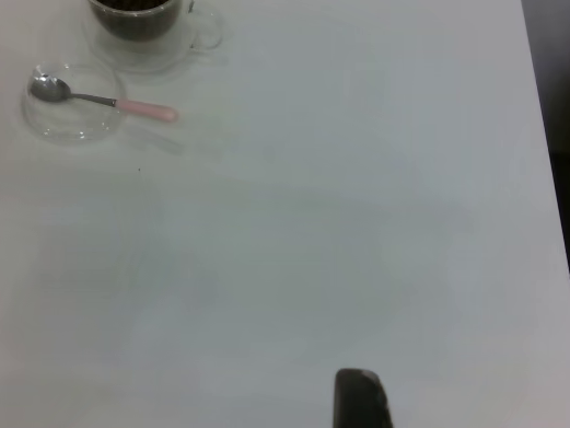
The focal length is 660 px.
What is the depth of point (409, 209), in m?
0.542
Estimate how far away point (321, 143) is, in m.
0.568
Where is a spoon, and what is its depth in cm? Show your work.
Pixel: (47, 88)
Endpoints: (30, 84), (171, 121)
Size in the image = √((171 - 30)² + (121 - 84)²) = 146 px
Physical size ≈ 12.5 cm
Depth = focal length × physical size / size in the image = 660 × 12.5 / 146 = 56.5 cm
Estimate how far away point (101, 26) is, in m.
0.612
